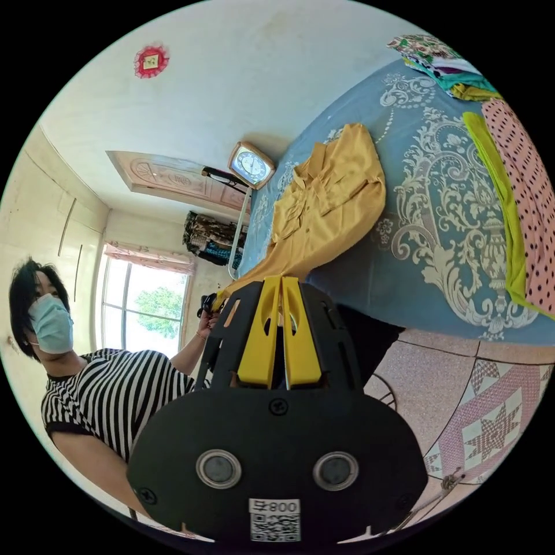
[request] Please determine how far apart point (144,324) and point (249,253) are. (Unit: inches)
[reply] 137.2 in
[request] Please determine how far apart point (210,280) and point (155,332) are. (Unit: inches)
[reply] 72.5 in
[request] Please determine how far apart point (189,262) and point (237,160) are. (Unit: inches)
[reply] 98.1 in
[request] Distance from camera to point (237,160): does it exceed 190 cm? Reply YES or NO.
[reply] NO
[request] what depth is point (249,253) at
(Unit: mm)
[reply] 1174 mm
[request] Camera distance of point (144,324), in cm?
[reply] 284.2 cm
